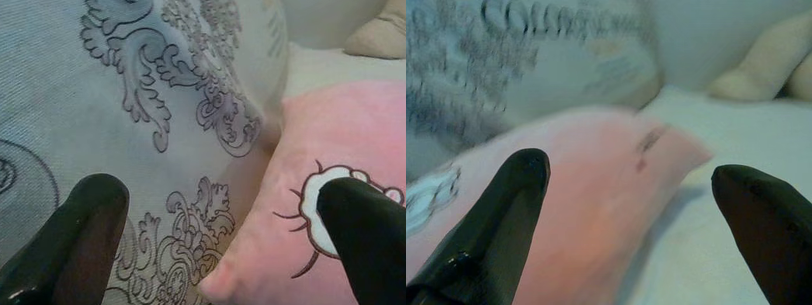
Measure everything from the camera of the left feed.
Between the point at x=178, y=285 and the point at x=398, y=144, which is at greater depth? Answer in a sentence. The point at x=398, y=144 is more distant.
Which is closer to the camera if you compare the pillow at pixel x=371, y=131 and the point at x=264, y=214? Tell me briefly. the point at x=264, y=214
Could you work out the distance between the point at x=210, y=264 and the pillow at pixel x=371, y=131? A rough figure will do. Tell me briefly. 0.20 metres or so.
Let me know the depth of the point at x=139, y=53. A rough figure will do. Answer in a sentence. The point at x=139, y=53 sits about 0.22 metres away.
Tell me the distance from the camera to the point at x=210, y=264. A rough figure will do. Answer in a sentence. Its depth is about 0.26 metres.
